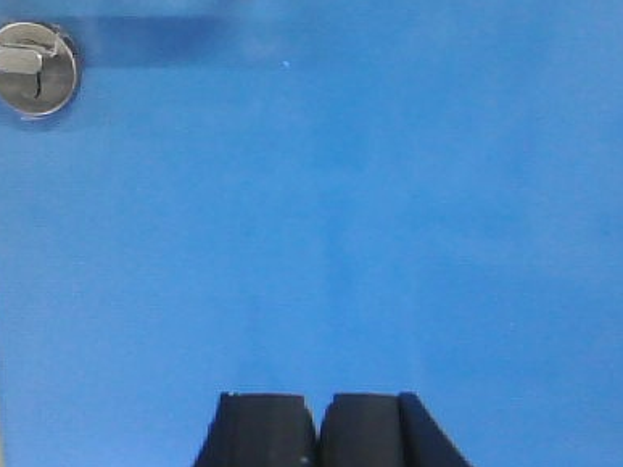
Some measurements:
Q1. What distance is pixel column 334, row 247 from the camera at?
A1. I'd say 495 mm.

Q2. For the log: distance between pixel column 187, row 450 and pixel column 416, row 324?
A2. They're about 180 mm apart.

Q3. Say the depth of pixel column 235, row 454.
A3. The camera is 98 mm from pixel column 235, row 454.

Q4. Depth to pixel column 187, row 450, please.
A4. The camera is 545 mm from pixel column 187, row 450.

